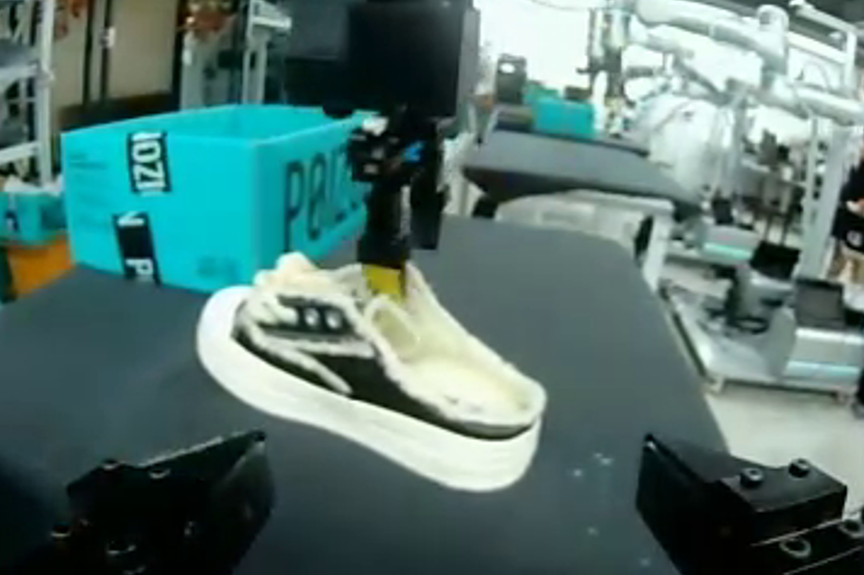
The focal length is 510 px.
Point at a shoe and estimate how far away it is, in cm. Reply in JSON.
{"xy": [338, 357], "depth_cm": 29.0}
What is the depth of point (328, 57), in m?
0.272
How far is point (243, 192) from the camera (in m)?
0.429
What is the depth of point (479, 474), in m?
0.278
